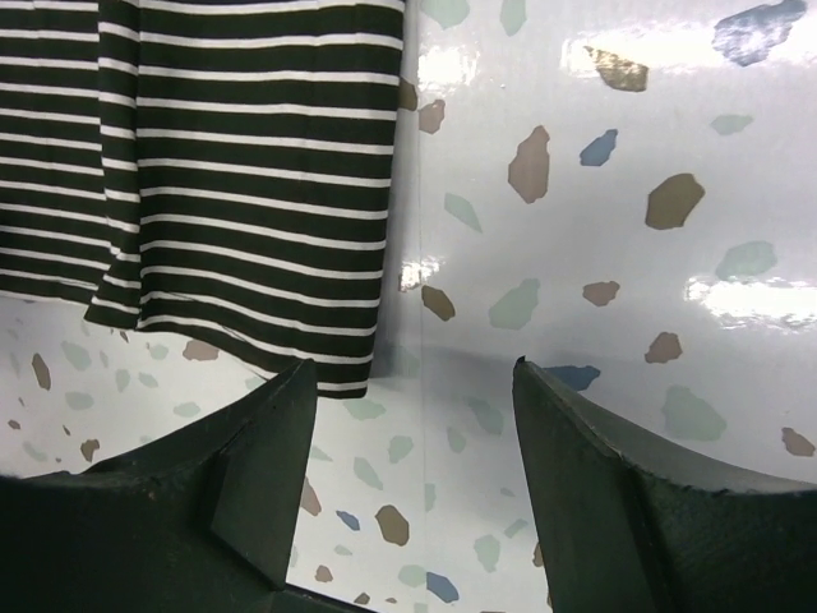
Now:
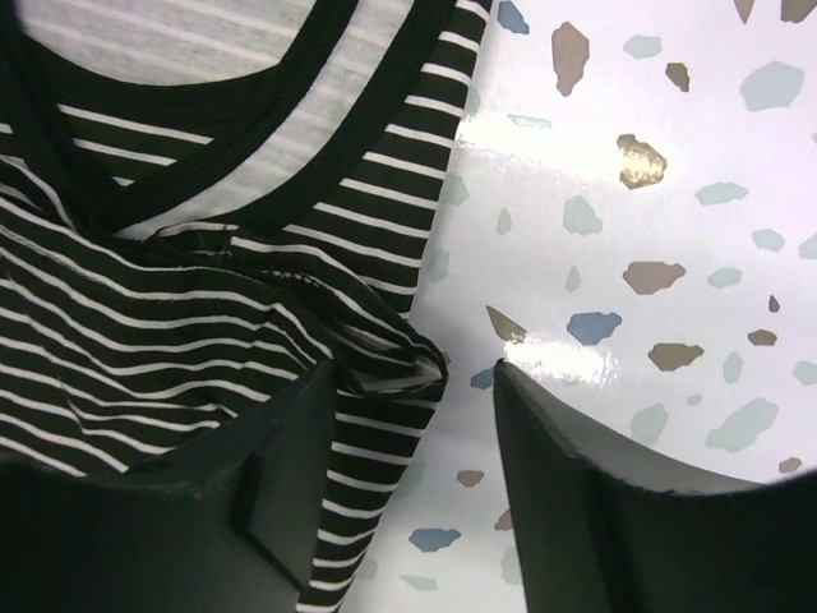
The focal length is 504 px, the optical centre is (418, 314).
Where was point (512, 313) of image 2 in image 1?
[622, 46]
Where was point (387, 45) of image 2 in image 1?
out of view
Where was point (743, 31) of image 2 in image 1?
out of view
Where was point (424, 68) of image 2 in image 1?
out of view
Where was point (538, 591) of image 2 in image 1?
on the gripper
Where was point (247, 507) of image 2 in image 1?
on the gripper
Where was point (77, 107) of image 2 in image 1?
out of view
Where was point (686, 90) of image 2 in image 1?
out of view
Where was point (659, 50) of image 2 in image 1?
out of view
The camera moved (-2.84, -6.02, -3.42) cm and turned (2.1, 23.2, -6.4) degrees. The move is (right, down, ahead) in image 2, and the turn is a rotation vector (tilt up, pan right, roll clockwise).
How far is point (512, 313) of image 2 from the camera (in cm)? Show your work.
Same point in image 1: (622, 46)
Lens distortion: small
Without the rotation = (622, 46) rotated by (-2.1, -23.2, 6.4) degrees = (431, 101)
Shift in y = 101 - 313 = -212 px
Pixels from centre = 101 - 314 = -213 px
Depth = (focal length * move down - pixels from centre * move ahead) / shift = (504 * (-6.02) - (-213) * (-3.42)) / (-212) = (-3034.08 - 728.46) / (-212) = -3762.54 / (-212) = 17.7 cm
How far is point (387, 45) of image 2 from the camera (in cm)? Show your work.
Same point in image 1: out of view, so can't triangulate
Depth by eye: about 15.4 cm
